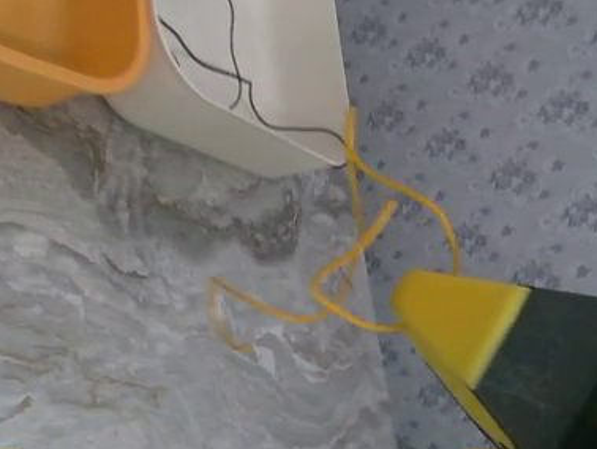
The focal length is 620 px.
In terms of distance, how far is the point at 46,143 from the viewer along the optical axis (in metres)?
0.368

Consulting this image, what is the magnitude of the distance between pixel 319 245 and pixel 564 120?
30.0 cm

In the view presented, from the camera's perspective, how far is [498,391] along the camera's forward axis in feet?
0.625

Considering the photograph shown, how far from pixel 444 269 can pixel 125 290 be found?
455 millimetres

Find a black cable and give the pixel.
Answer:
[221,70]

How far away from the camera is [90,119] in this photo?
404mm

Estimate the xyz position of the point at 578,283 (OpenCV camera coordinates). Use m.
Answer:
(0.292, 0.063, 0.678)

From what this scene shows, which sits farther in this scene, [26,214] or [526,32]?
[526,32]

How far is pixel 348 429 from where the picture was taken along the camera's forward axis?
60.1 cm

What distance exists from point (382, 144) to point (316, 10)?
0.773 feet

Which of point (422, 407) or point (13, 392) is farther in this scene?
point (422, 407)

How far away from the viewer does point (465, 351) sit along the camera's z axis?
194mm

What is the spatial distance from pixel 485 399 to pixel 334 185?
519 millimetres

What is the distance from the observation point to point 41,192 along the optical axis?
0.356m

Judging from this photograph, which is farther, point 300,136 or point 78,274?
point 300,136

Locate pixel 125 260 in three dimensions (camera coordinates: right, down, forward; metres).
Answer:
(-0.115, 0.023, 0.401)

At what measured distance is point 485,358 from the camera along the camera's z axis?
0.191m

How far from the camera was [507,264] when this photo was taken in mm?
718
